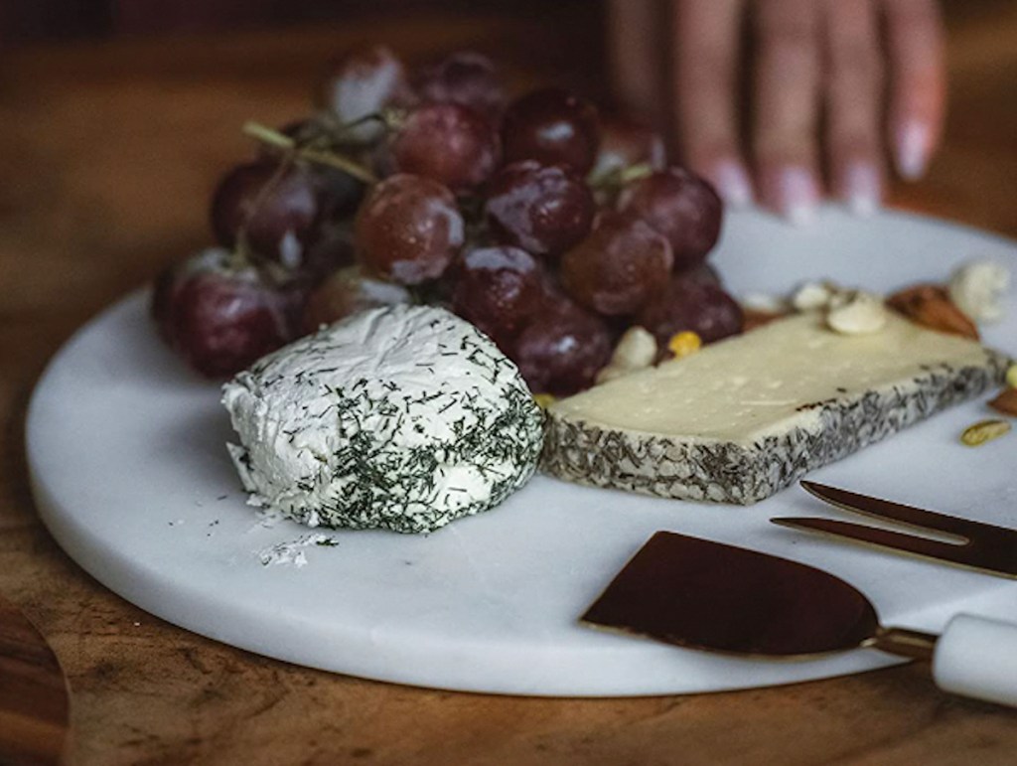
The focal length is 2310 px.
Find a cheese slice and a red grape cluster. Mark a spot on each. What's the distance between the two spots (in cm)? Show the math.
Cheese slice: pixel (762, 407), depth ≈ 46.5 cm
Red grape cluster: pixel (454, 227), depth ≈ 48.8 cm
Gap across the image ≈ 7.3 cm
Depth gap = 48.8 − 46.5 = 2.3 cm
Straight-line distance = √(gap across the image² + depth gap²) = √(7.3² + 2.3²) = 7.7 cm
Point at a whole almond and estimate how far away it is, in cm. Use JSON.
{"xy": [933, 310], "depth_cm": 52.3}
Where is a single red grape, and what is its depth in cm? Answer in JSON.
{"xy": [222, 312], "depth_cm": 50.7}
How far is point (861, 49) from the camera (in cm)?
65.4
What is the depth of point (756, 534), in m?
0.443
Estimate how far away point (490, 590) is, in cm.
42.7
